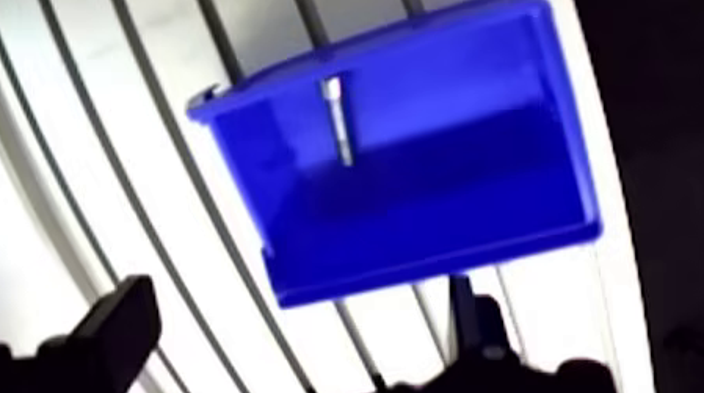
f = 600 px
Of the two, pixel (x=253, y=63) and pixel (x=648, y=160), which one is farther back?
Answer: pixel (x=648, y=160)
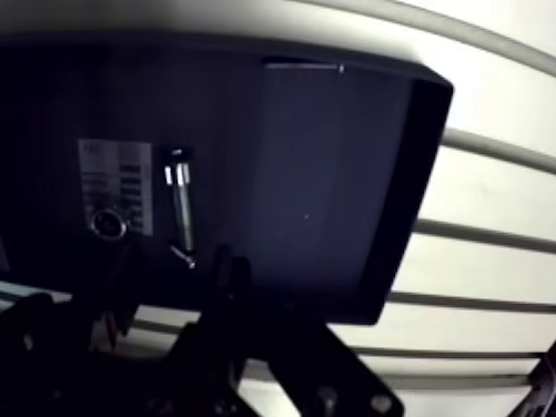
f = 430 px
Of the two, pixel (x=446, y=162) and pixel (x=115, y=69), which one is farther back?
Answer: pixel (x=446, y=162)
